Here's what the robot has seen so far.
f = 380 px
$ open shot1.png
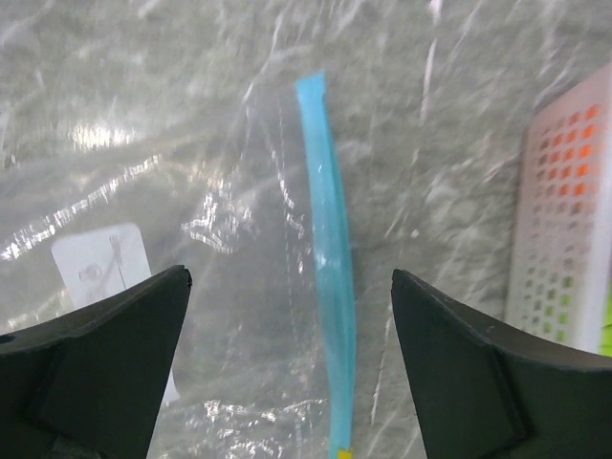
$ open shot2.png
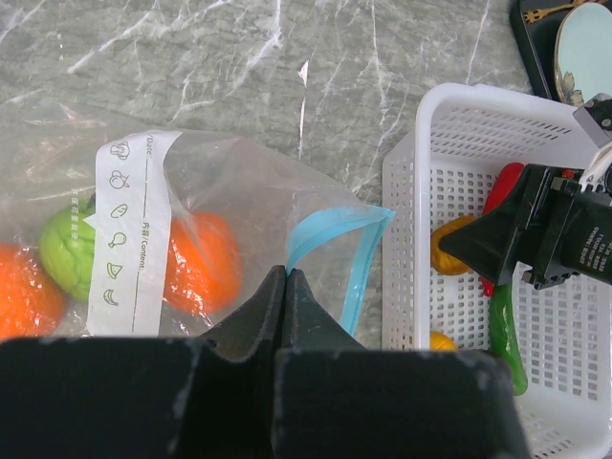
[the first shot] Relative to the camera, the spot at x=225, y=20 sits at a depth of 23.5 cm.
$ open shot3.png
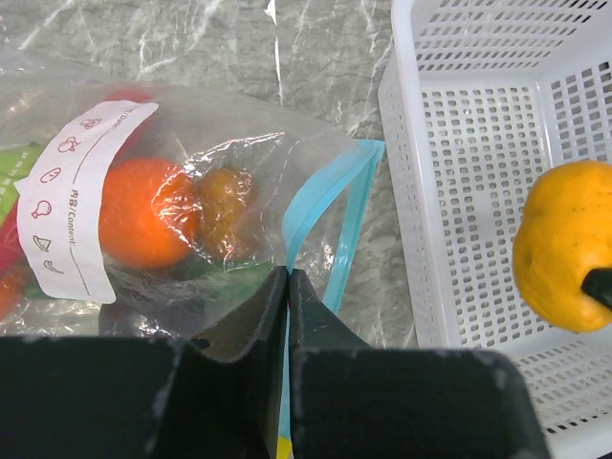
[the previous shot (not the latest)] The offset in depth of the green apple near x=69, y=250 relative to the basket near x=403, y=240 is -10.5 cm.
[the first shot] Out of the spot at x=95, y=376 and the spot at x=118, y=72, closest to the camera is the spot at x=95, y=376.
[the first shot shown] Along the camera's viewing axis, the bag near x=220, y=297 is 25.2 cm out.
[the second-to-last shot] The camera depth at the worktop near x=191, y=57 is 31.7 cm.
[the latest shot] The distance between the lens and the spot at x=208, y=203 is 26.9 cm.
